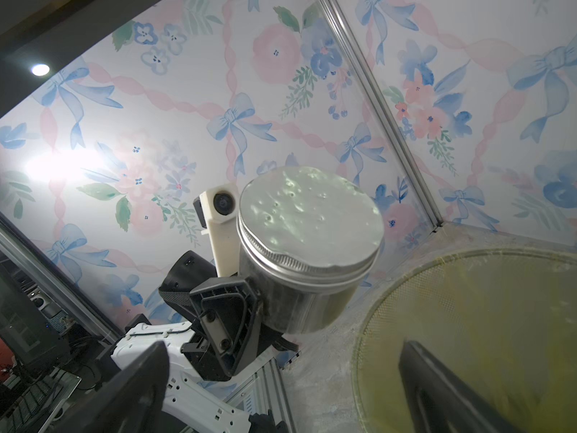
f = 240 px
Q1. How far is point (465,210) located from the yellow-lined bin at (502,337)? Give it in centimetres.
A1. 54 cm

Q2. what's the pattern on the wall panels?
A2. they have pink and blue flowers with ribbons and bows on a pale background.

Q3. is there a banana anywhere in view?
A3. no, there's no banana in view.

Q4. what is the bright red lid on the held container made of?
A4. the lid isn't red, it's silvery grey and looks like metal.

